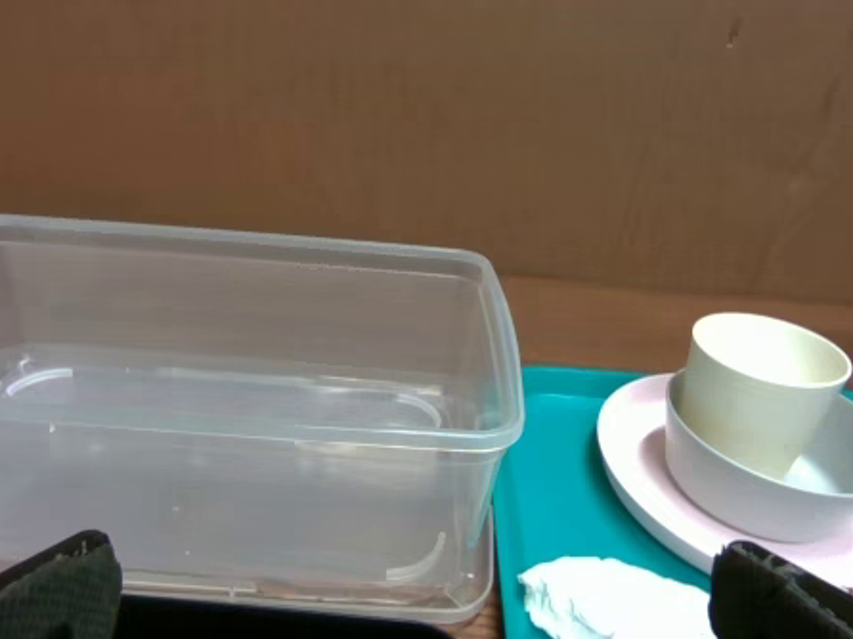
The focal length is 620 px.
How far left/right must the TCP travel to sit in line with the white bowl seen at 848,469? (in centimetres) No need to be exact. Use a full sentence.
The off-center distance of the white bowl seen at 848,469 from the gripper centerline is 24 cm to the right.
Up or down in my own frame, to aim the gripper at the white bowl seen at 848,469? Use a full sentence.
To aim directly at the white bowl seen at 848,469, the end effector must shift, in its own frame, down.
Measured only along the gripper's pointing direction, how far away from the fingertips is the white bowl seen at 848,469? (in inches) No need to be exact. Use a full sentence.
The along-axis distance from the fingertips to the white bowl seen at 848,469 works out to 8 in.
